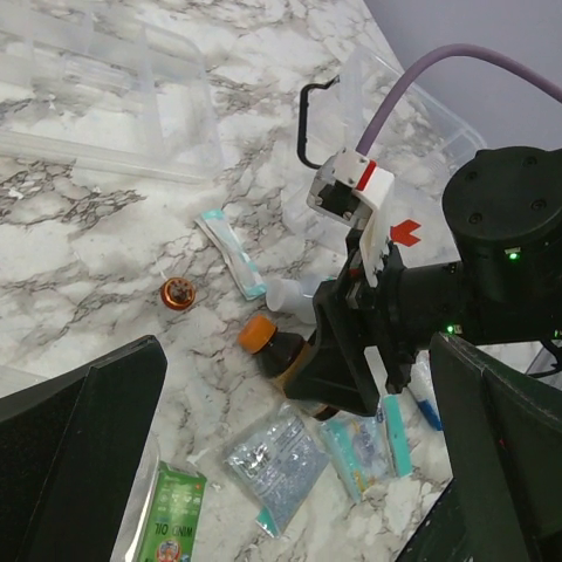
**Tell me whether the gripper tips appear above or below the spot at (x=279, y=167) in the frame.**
below

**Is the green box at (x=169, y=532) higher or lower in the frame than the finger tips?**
lower

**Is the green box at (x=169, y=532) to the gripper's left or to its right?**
left

